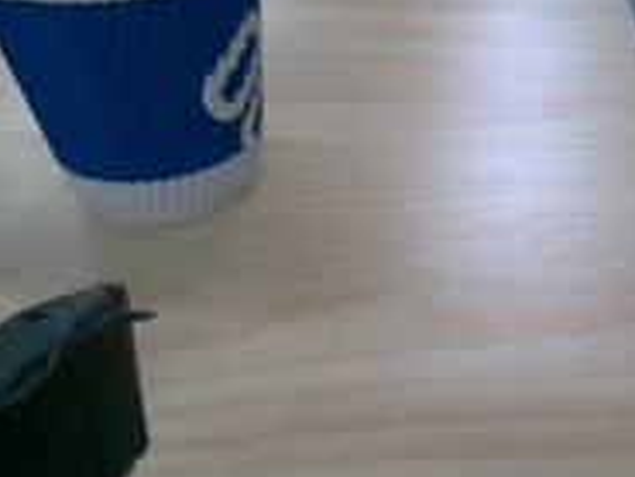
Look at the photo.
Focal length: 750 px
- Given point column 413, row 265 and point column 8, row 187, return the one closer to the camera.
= point column 413, row 265
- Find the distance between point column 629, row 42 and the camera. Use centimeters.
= 30.2
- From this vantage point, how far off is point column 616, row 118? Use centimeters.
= 25.6
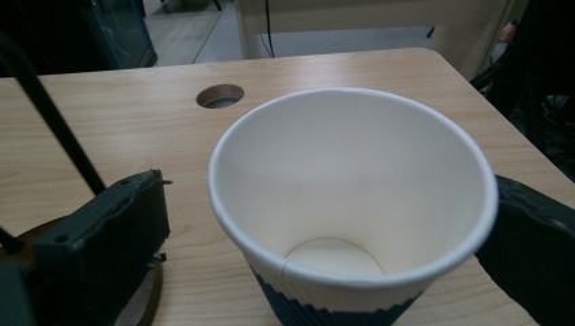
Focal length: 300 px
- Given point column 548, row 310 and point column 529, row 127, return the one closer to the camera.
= point column 548, row 310
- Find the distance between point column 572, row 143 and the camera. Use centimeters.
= 102.7
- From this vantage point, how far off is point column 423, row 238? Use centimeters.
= 10.1
